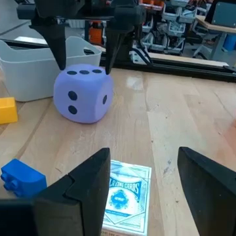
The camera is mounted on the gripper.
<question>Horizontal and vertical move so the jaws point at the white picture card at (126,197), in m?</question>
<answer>Left: 0.01 metres, down: 0.11 metres</answer>
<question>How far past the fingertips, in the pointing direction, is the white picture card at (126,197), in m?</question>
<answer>0.09 metres</answer>
